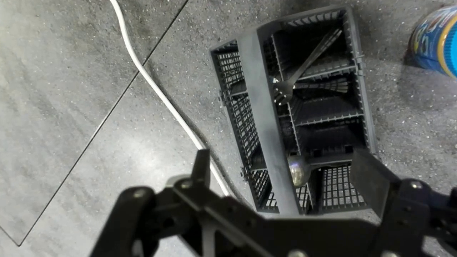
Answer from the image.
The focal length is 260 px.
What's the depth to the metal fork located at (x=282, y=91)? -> 10.3 inches
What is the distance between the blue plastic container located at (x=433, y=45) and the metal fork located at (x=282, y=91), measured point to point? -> 5.6 inches
